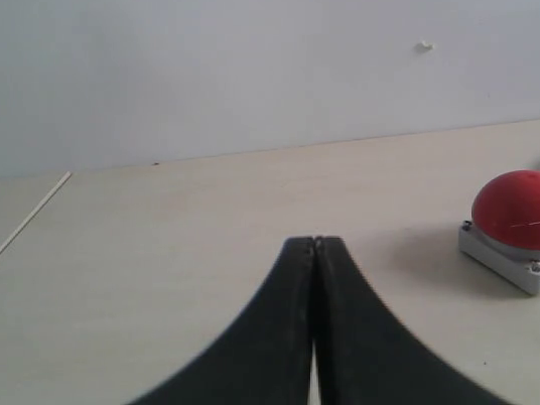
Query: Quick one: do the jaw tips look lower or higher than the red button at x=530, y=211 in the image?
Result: lower
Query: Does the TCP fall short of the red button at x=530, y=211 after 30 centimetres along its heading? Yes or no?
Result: no
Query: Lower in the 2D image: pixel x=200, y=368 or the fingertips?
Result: pixel x=200, y=368
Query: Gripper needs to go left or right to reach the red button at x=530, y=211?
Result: right
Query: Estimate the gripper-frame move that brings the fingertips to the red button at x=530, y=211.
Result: right by 17.3 centimetres / down by 12.1 centimetres / forward by 25.4 centimetres
